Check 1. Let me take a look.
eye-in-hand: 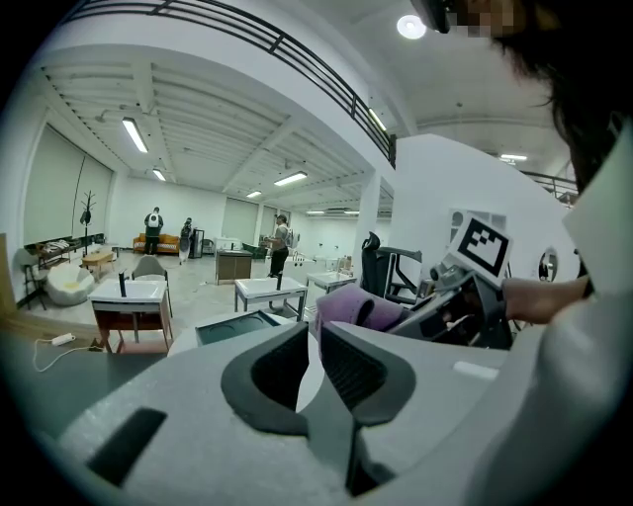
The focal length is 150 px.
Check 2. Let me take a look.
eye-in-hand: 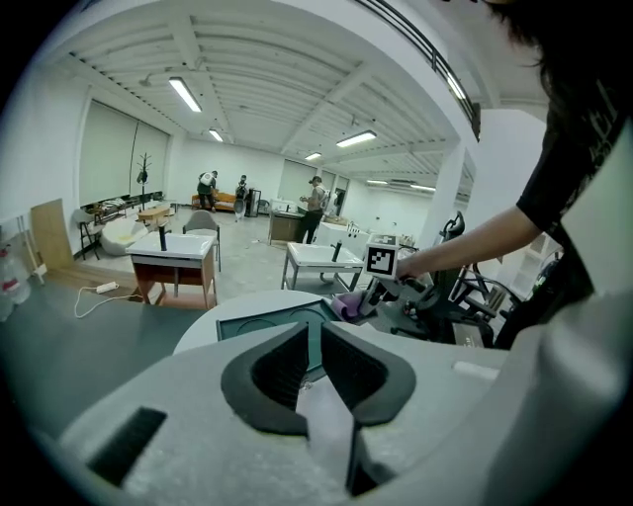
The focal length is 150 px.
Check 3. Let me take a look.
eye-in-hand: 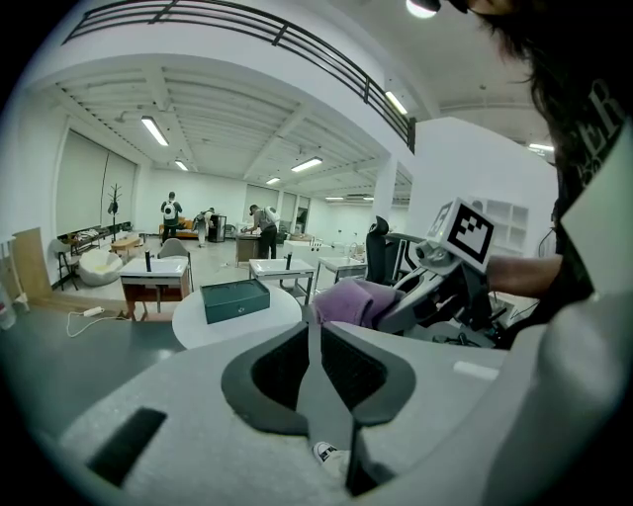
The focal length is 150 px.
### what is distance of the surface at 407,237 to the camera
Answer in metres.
1.55 m

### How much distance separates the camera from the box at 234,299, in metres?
0.47 m

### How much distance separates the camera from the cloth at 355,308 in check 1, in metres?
0.14 m

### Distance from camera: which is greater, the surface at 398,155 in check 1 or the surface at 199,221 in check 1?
The surface at 199,221 in check 1

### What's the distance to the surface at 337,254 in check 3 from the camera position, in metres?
5.33 m

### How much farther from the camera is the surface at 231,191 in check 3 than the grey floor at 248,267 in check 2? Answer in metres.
2.59 m

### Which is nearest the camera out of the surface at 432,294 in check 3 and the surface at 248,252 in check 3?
The surface at 432,294 in check 3

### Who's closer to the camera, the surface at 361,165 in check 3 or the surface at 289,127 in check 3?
The surface at 289,127 in check 3

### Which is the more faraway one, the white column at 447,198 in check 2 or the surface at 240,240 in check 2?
The surface at 240,240 in check 2

